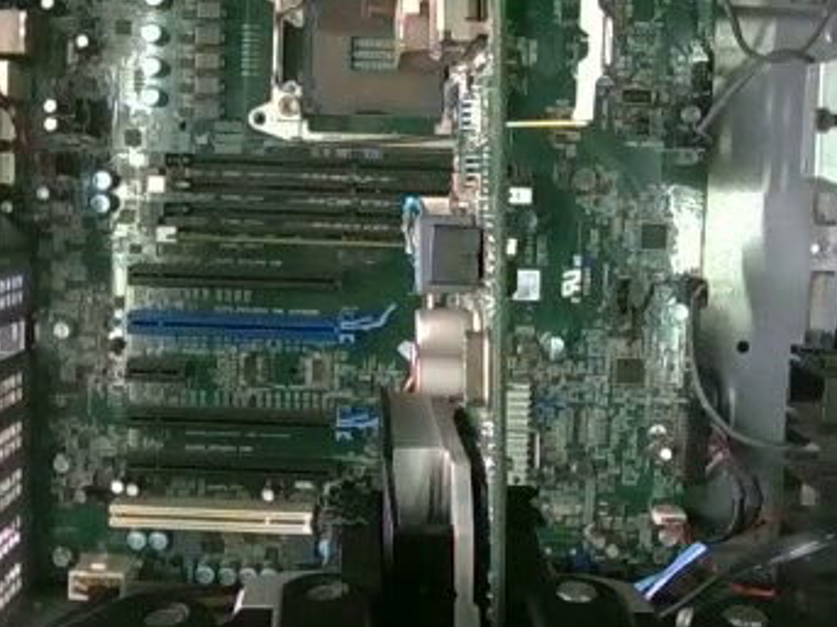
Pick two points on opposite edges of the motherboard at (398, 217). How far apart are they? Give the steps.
Physical size: about 29.0 cm
Edge pixels: (19, 214), (700, 221)
Size in pixels = sqrt((700 - 19)^2 + (221 - 214)^2) = 681 px
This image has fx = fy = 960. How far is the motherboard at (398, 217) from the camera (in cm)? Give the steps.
Depth = focal length * physical size / size in pixels = 960 * 29.0 / 681 = 40.9 cm
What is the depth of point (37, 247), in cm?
41.1
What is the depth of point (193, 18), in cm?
40.4
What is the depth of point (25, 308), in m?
0.405
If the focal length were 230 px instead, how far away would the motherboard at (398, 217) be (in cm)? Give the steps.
Depth = focal length * physical size / size in pixels = 230 * 29.0 / 681 = 9.8 cm
